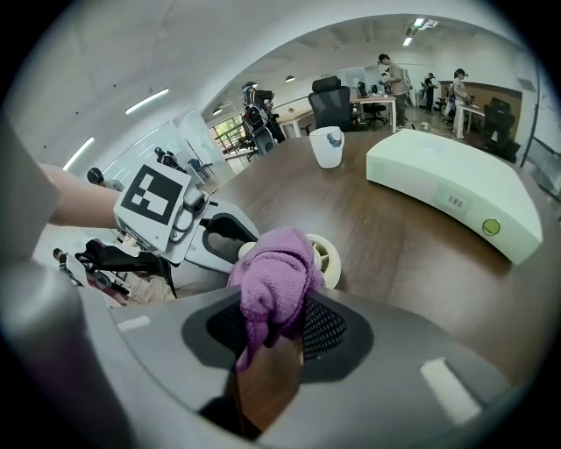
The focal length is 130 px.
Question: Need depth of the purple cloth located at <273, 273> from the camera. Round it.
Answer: approximately 3 in

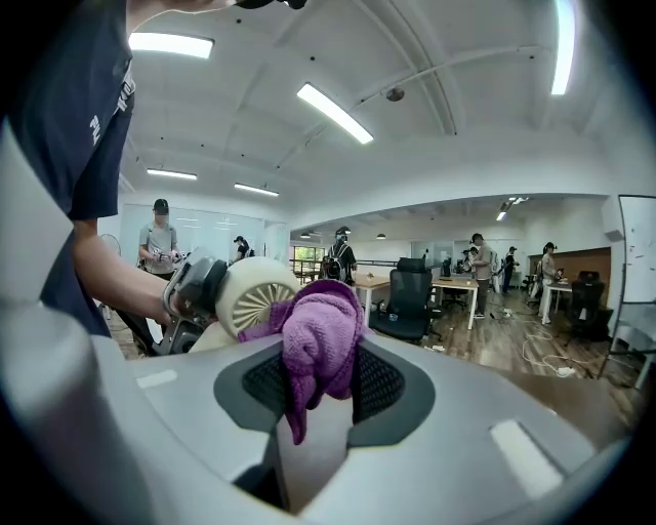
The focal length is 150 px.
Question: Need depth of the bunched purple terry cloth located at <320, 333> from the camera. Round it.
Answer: approximately 3 in

